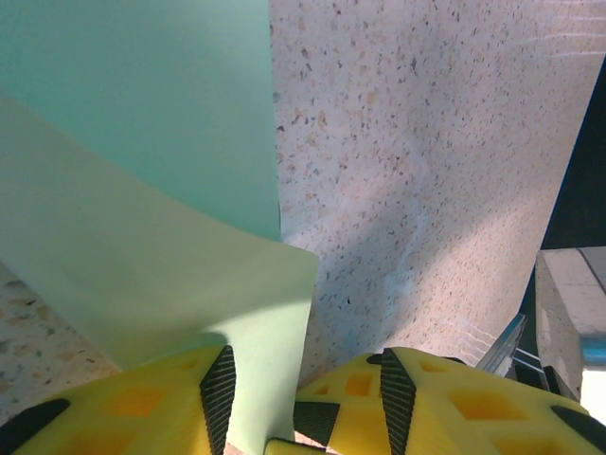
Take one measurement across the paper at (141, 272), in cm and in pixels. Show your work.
Physical span ~ 3.6 cm
Endpoints: (102, 350), (178, 203)
Span in the image = sqrt((178 - 102)**2 + (350 - 203)**2) = 165 px
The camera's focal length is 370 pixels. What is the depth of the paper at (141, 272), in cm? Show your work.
Distance = focal length * physical span / span in the image = 370 * 3.6 / 165 = 8.1 cm
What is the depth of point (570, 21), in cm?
25.7
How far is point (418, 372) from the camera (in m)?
0.073
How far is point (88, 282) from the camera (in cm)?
7.0
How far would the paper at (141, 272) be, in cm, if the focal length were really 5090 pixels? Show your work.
Distance = focal length * physical span / span in the image = 5090 * 3.6 / 165 = 111.1 cm
